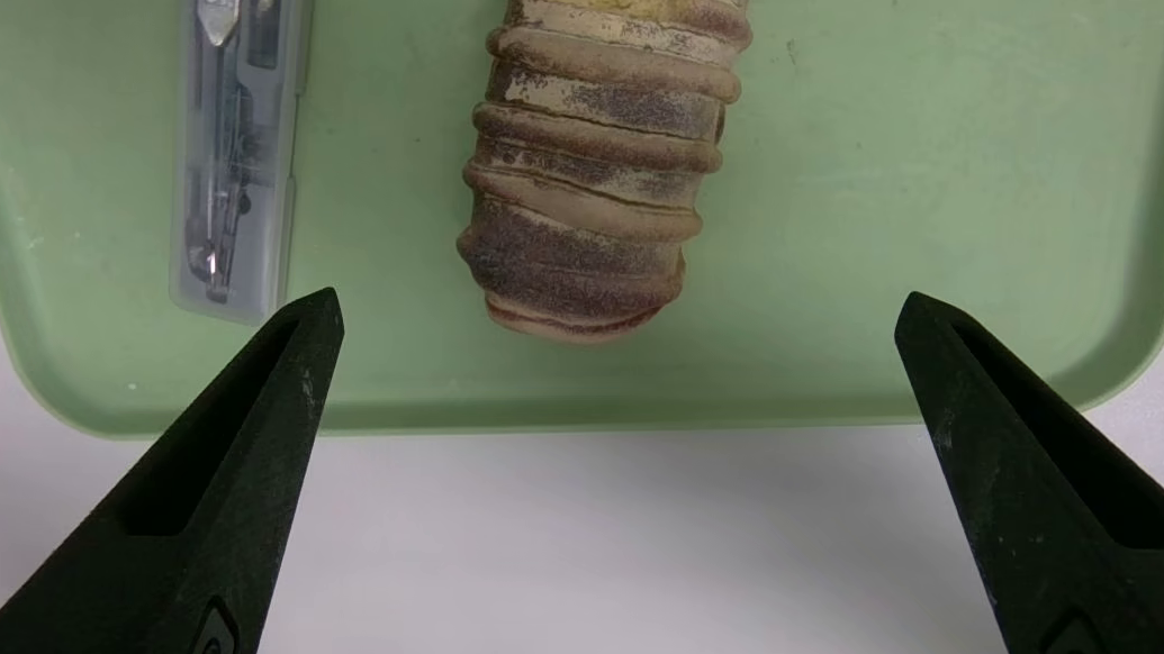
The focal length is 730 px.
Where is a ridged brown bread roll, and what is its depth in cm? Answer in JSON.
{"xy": [620, 38], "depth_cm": 17.5}
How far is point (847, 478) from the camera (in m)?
0.25
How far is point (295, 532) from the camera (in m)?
0.29
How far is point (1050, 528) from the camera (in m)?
0.08
